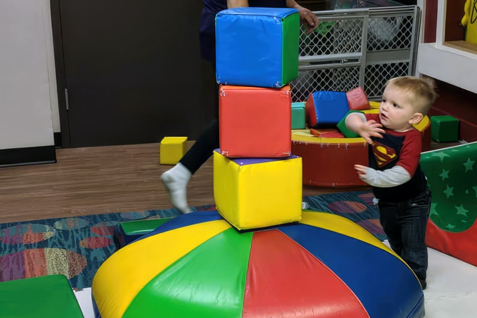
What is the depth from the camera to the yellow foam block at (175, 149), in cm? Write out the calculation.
Edges: (173, 136), (173, 165)
Real span across the view ≈ 18.4 cm
Span in pixels = 165 - 136 = 29 px
Focal length ≈ 660 px
Depth = focal length × real span / span in pixels = 660 × 18.4 / 29 = 418.8 cm
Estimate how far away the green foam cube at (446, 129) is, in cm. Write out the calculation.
Edges: (431, 129), (459, 129)
Real span across the view ≈ 20.1 cm
Span in pixels = 459 - 431 = 28 px
Depth = focal length × real span / span in pixels = 660 × 20.1 / 28 = 473.8 cm
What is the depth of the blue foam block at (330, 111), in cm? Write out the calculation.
Edges: (306, 109), (349, 109)
Real span across the view ≈ 26.8 cm
Span in pixels = 349 - 306 = 43 px
Depth = focal length × real span / span in pixels = 660 × 26.8 / 43 = 411.3 cm
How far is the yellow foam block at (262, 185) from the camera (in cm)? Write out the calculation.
Edges: (213, 190), (302, 190)
Real span across the view ≈ 29.2 cm
Span in pixels = 302 - 213 = 89 px
Depth = focal length × real span / span in pixels = 660 × 29.2 / 89 = 216.5 cm
